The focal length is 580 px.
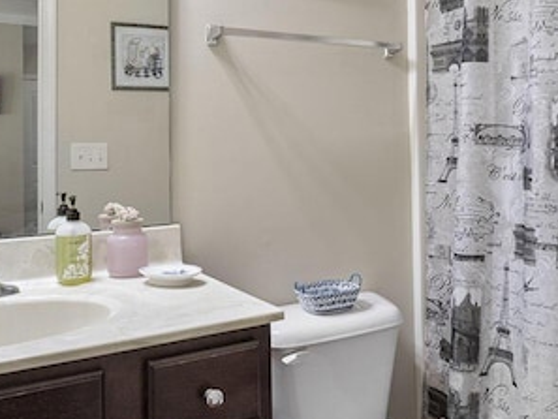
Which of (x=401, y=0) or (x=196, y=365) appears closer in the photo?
(x=196, y=365)

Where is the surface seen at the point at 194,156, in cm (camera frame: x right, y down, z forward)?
(-23, -14, 157)

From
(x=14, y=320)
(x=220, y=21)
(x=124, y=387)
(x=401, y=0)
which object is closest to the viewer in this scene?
(x=124, y=387)

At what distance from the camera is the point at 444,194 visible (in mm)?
1846

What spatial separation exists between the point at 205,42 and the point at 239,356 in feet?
2.92

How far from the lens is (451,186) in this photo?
1.82m

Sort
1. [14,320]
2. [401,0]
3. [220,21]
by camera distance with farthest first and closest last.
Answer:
1. [401,0]
2. [220,21]
3. [14,320]

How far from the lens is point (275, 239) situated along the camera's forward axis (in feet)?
5.60

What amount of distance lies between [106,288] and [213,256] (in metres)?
0.38

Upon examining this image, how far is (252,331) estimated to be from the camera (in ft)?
3.54

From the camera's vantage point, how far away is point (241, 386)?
41.7 inches

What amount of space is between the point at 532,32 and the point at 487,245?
615 millimetres

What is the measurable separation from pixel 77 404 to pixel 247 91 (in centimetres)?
99

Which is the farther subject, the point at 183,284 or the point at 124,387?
the point at 183,284

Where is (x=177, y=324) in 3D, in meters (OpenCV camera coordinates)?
(-0.17, 0.20, 1.02)

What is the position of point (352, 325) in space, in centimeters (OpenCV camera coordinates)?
(19, 31, 155)

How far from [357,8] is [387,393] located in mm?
1168

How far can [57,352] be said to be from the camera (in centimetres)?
88

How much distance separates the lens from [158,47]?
1499 millimetres

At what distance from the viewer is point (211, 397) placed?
39.8 inches

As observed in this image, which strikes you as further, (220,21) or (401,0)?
(401,0)

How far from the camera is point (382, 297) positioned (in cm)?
184

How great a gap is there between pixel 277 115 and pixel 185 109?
0.28 meters
